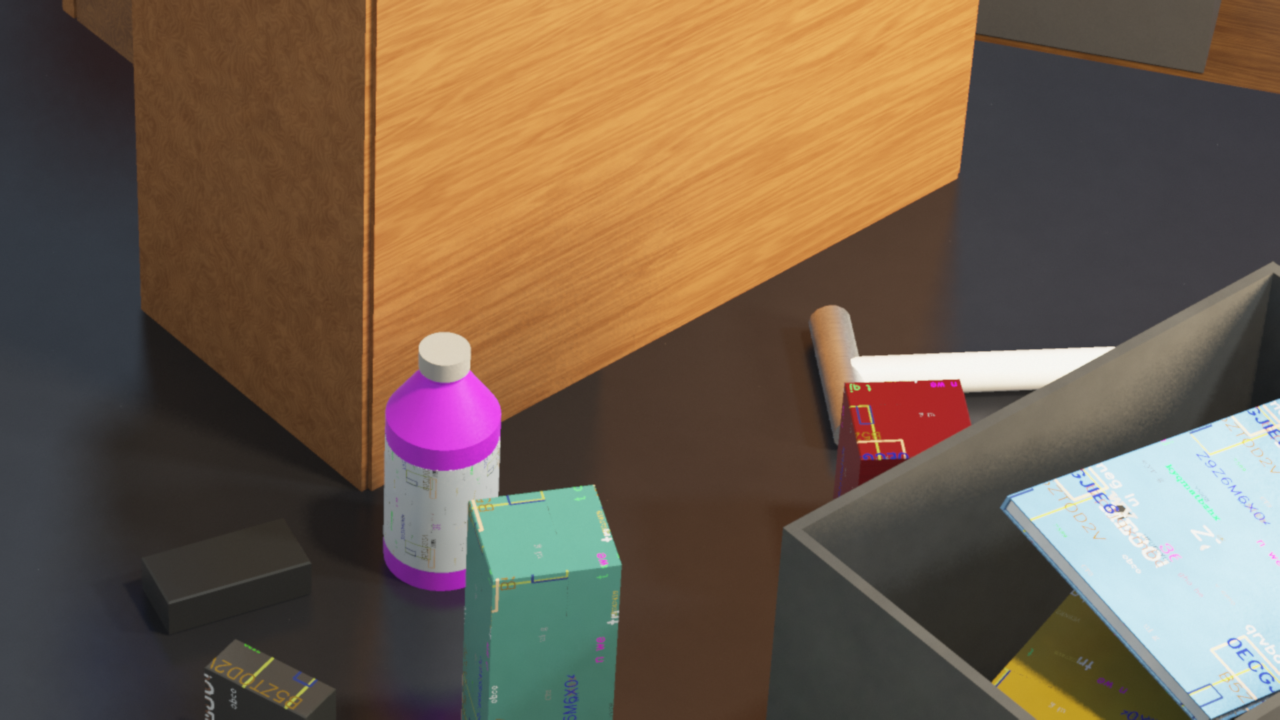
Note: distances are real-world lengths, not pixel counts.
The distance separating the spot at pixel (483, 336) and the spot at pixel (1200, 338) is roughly 0.45 m.
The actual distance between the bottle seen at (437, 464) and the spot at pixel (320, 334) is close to 0.14 m.
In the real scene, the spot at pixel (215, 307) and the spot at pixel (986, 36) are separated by 1.60 m, point to point.
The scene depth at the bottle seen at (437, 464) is 2.71 m.
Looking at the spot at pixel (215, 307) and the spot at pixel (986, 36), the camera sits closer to the spot at pixel (215, 307).
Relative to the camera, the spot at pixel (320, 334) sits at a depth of 2.80 m.
